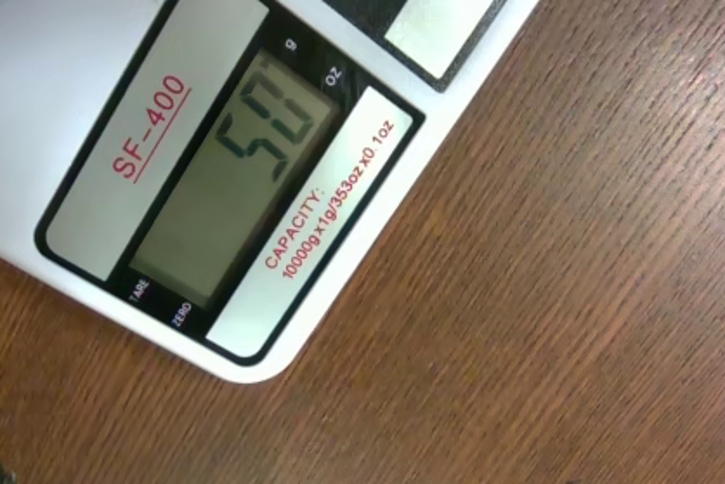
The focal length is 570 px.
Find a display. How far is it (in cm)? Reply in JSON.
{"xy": [276, 117], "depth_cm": 11.6}
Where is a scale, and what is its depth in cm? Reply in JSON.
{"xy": [172, 146], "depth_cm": 11.5}
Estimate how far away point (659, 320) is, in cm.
14.9
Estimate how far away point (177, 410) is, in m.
0.149
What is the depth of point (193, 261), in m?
0.122
